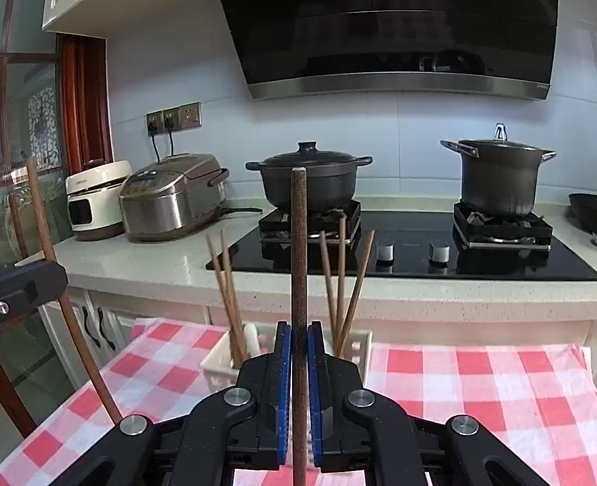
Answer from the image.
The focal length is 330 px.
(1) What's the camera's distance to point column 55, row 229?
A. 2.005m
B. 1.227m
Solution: B
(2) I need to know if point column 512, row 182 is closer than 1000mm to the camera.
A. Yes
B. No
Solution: A
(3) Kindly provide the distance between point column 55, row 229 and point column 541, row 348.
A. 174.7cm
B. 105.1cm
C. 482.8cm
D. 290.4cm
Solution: A
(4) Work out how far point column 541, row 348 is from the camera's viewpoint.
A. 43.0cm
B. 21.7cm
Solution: A
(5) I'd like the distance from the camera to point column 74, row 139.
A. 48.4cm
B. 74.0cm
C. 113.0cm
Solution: C
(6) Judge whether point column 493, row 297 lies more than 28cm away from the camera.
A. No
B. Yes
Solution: B
